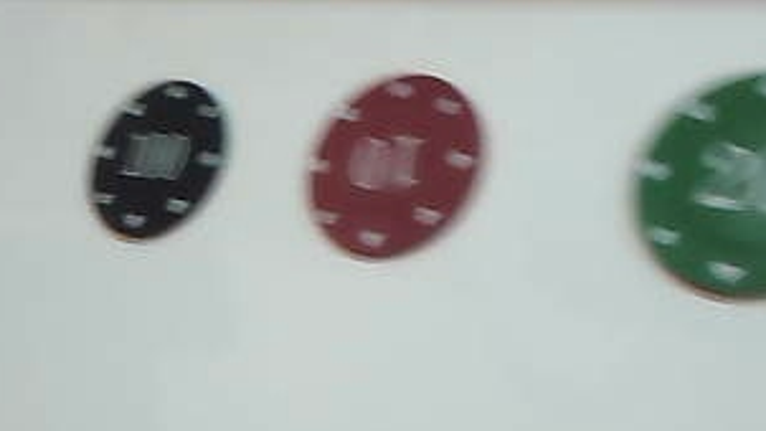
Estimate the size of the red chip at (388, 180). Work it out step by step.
True size ≈ 3.8 cm
Edge pixels: (352, 253), (439, 80)
Size in the image = √((439 − 352)² + (253 − 80)²) = 194 px
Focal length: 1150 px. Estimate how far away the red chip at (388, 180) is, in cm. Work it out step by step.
Depth = focal length × true size ÷ size in the image = 1150 × 3.8 ÷ 194 = 22.5 cm
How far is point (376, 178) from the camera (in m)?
0.230
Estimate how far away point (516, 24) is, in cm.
22.4
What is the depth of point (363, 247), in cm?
22.6
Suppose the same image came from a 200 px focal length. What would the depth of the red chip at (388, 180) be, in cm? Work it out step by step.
Depth = focal length × true size ÷ size in the image = 200 × 3.8 ÷ 194 = 3.9 cm
